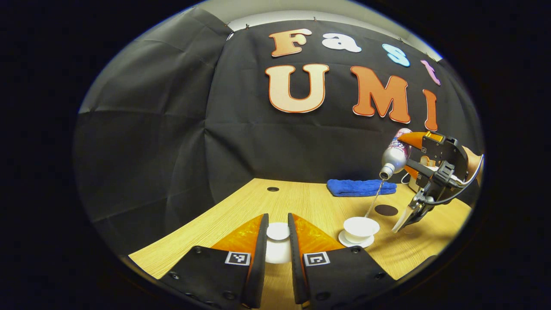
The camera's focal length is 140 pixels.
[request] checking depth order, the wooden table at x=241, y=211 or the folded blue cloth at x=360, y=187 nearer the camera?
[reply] The wooden table.
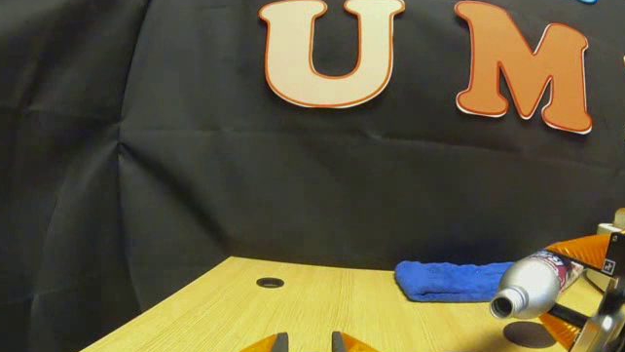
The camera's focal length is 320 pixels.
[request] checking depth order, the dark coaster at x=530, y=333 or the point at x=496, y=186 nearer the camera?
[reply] The dark coaster at x=530, y=333.
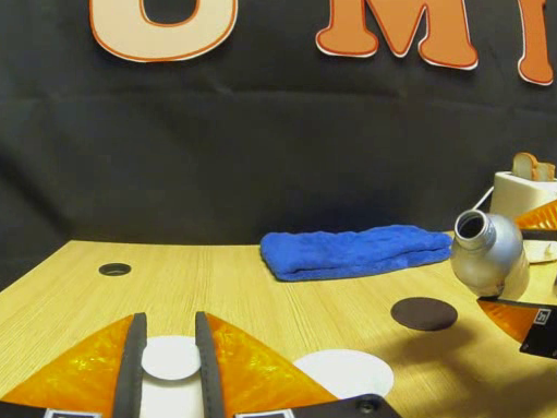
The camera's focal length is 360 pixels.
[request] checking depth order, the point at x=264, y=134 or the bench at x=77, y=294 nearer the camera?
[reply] The bench at x=77, y=294.
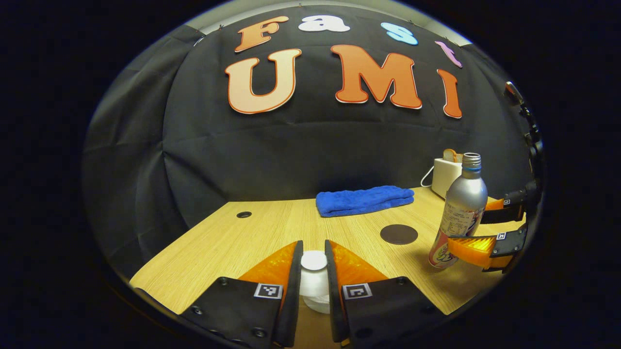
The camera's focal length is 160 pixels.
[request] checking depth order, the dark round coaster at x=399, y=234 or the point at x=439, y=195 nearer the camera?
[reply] The dark round coaster at x=399, y=234.
